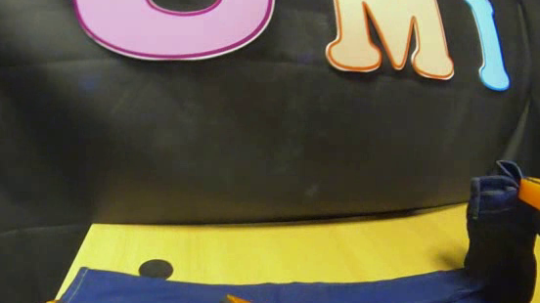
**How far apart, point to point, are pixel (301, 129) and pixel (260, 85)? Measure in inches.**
4 in

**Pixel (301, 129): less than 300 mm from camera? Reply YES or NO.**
NO

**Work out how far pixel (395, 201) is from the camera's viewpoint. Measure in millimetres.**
629 mm

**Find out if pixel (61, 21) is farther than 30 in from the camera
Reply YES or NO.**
NO

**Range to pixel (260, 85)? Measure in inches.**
18 in

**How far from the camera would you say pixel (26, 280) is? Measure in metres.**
0.46 m

